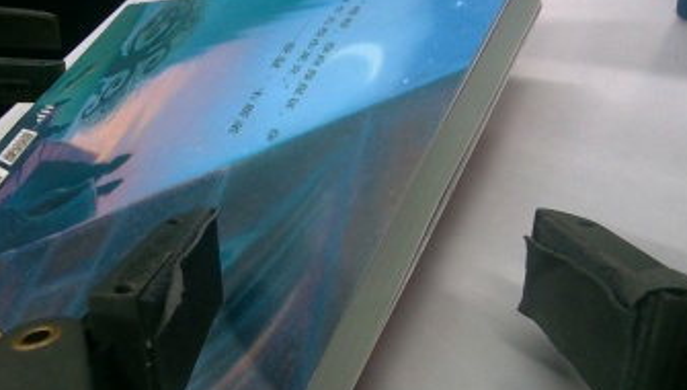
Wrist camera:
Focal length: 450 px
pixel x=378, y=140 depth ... 11.4 cm
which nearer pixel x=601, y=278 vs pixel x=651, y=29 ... pixel x=601, y=278
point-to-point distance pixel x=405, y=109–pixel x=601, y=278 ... 6.3 cm
